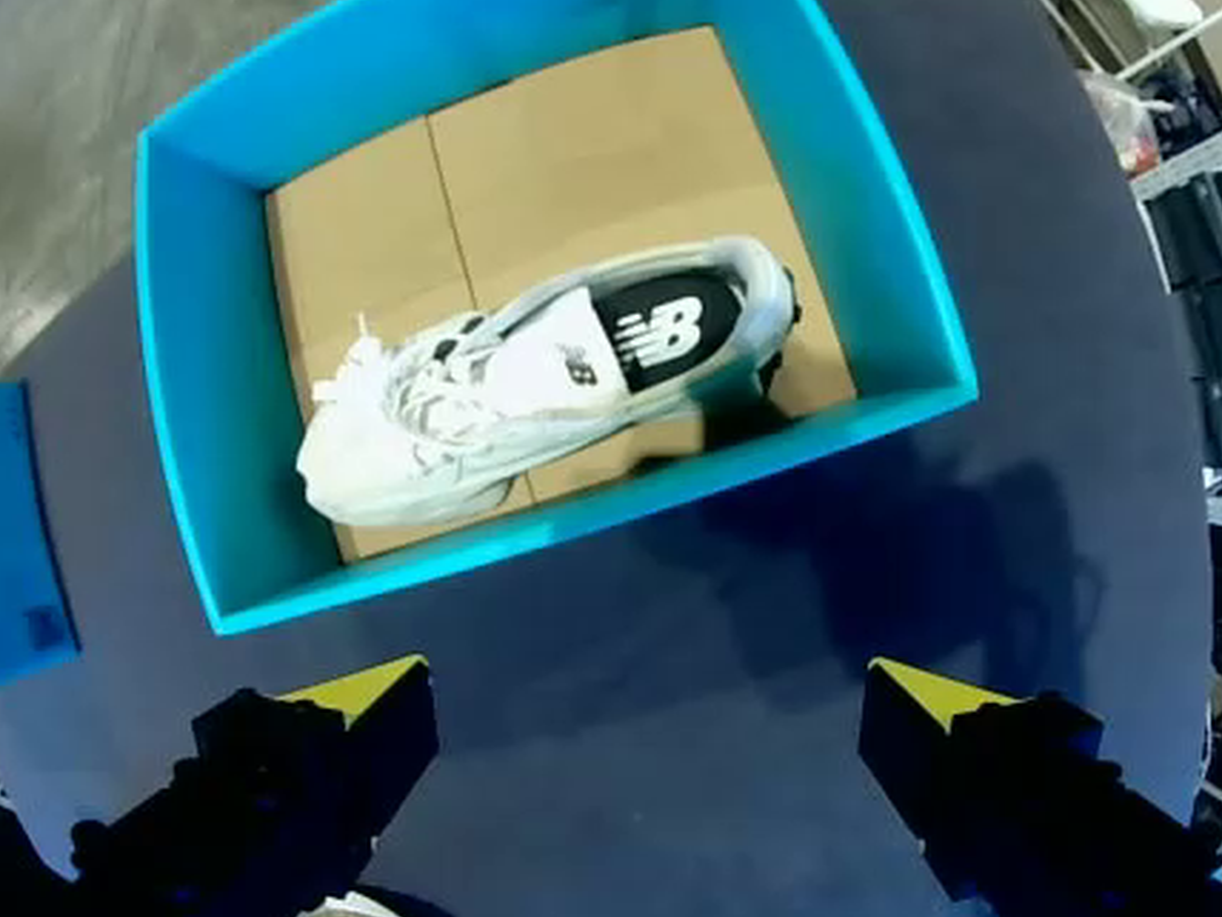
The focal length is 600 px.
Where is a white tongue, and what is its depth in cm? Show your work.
Pixel: (558, 364)
Opposite edges: (526, 322), (565, 411)
Apparent span = √((565 - 526)² + (411 - 322)²) = 97 px
True span ≈ 4.5 cm
Depth = focal length × true span / apparent span = 600 × 4.5 / 97 = 27.8 cm
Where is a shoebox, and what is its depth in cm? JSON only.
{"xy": [455, 32], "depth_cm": 28.4}
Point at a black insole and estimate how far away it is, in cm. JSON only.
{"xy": [663, 321], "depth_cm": 31.4}
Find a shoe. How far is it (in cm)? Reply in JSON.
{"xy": [423, 432], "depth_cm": 27.5}
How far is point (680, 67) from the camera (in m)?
0.351
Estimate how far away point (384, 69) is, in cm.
29.0
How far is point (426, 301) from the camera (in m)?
0.361
